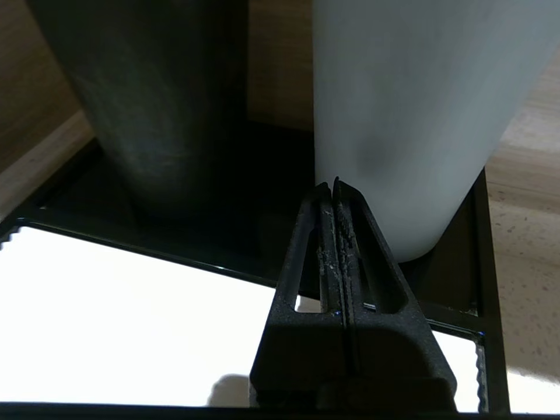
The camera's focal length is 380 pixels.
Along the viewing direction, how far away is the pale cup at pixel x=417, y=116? About 10.6 cm from the camera.
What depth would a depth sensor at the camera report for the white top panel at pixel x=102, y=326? Close to 13.8 cm.
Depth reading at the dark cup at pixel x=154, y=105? It's about 13.0 cm away.
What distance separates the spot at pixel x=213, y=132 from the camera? Around 15.0 cm.
